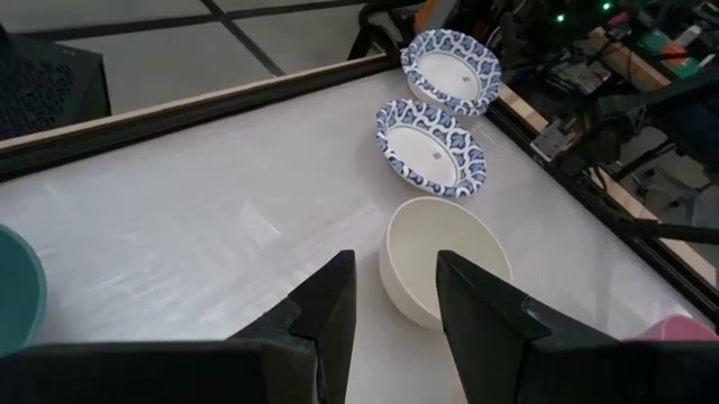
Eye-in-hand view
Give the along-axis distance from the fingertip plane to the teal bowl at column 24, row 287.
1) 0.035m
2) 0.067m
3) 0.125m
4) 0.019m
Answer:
3
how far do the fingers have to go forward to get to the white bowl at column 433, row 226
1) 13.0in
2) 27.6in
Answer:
1
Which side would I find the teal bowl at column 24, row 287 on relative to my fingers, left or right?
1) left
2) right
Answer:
1
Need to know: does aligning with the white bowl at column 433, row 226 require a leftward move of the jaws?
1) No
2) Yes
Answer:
1
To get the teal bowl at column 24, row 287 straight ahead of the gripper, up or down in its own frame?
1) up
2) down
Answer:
2
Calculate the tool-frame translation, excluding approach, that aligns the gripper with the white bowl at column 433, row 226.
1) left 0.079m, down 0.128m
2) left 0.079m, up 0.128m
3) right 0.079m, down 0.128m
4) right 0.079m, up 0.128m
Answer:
3
